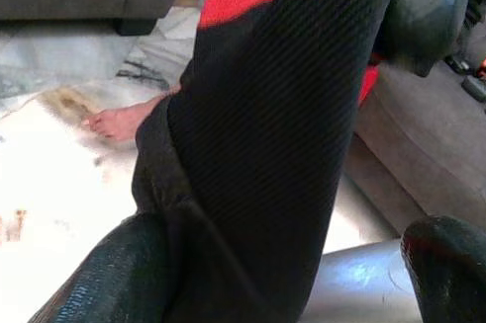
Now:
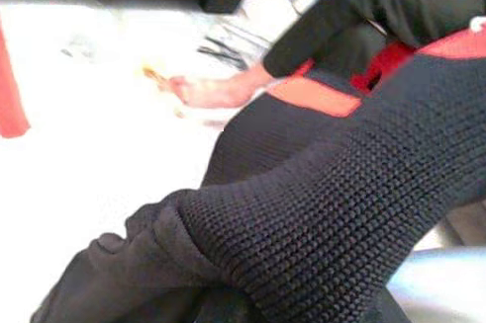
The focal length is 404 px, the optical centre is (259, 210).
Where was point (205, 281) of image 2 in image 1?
on the gripper
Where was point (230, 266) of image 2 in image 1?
on the gripper
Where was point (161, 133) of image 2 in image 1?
[89, 162]
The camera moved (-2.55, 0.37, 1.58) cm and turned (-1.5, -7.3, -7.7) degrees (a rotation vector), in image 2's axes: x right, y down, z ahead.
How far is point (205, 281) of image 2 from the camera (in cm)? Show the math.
In image 1: it moves with the camera, so can't triangulate
Depth ≈ 7.4 cm
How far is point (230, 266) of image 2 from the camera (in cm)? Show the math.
In image 1: it moves with the camera, so can't triangulate
Depth ≈ 6.3 cm
